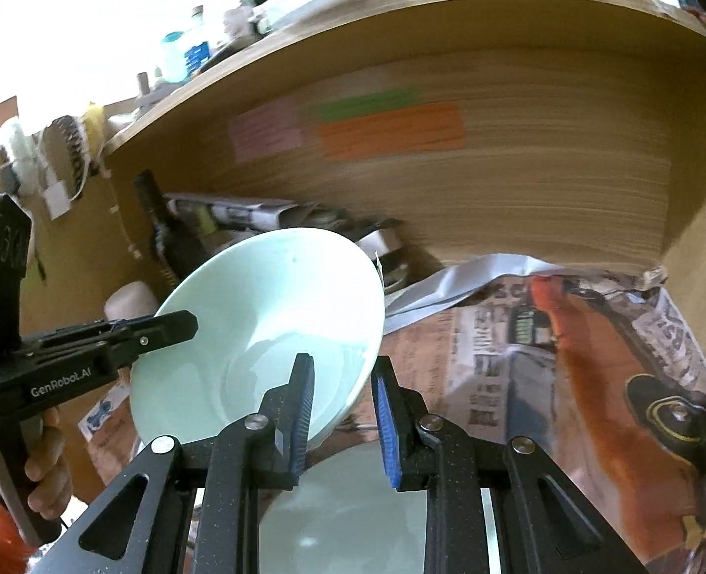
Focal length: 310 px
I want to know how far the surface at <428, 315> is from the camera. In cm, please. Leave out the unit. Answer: 38.8
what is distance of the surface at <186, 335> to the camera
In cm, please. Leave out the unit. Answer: 16.4
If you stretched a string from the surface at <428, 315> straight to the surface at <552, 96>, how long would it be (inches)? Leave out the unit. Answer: 13.0
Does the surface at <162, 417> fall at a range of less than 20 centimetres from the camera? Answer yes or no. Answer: yes
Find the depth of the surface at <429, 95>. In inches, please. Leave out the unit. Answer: 12.7
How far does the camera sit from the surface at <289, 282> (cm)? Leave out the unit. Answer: 18.9
